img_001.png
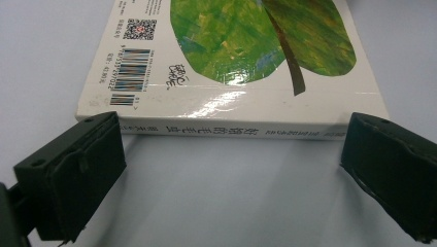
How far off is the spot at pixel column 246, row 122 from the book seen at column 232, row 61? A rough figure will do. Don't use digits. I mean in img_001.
Three centimetres

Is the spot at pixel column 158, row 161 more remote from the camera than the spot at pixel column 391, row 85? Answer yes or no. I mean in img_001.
No

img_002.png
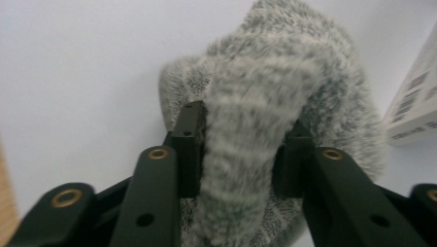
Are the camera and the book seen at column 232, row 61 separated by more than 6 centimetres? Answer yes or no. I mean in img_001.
Yes

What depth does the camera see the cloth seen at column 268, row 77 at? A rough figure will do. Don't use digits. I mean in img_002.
Eight centimetres

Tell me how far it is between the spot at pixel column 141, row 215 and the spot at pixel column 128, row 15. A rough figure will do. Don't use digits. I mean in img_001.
Nine centimetres

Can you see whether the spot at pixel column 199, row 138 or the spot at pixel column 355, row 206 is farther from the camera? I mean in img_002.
The spot at pixel column 199, row 138

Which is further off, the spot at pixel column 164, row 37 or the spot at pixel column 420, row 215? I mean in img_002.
The spot at pixel column 164, row 37

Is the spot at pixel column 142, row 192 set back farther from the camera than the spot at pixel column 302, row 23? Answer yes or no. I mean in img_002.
No

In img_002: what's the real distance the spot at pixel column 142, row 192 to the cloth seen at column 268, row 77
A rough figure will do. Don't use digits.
Six centimetres

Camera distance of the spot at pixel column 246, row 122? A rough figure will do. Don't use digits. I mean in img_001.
Nine centimetres

